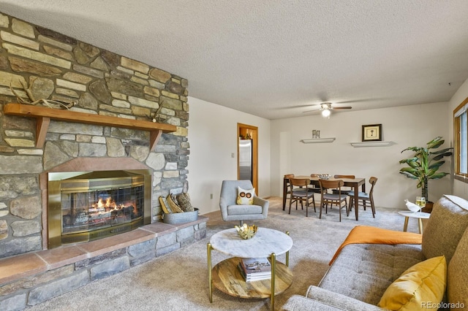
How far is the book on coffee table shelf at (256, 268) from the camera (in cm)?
217.6
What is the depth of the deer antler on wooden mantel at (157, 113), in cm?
330.9
